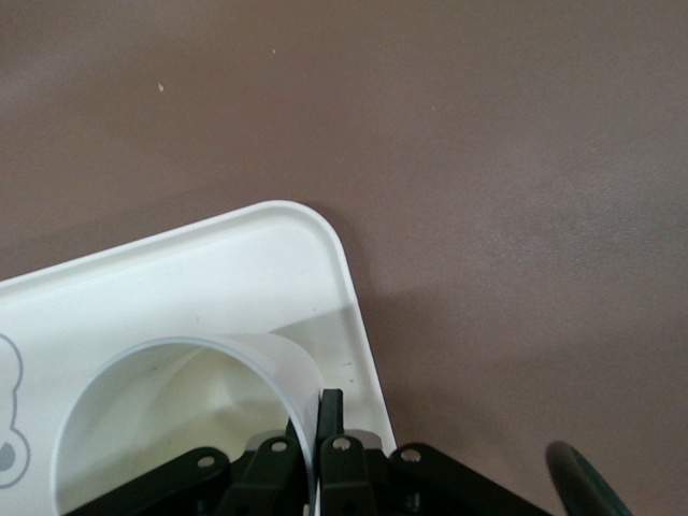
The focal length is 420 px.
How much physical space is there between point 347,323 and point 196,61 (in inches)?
6.34

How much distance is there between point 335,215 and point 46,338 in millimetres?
168

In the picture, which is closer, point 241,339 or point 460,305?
point 241,339

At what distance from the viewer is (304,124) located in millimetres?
214

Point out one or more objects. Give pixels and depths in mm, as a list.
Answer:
- cup (184, 420): 184 mm

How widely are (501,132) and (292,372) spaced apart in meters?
0.149

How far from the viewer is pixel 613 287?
0.192 m

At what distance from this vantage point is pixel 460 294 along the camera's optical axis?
0.200 meters

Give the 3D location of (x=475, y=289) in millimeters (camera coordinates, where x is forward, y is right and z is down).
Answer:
(199, 62, 14)

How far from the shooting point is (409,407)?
0.654ft

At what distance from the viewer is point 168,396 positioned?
0.581ft

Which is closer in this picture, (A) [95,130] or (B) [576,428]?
(B) [576,428]

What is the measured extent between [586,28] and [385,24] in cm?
9.8

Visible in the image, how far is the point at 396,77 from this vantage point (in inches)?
8.27

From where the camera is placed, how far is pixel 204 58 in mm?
222

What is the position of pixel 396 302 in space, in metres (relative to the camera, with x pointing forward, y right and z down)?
(0.203, 0.024, 0.021)

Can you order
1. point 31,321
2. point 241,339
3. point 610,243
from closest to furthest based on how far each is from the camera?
point 241,339
point 610,243
point 31,321

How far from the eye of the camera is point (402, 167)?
8.15 inches
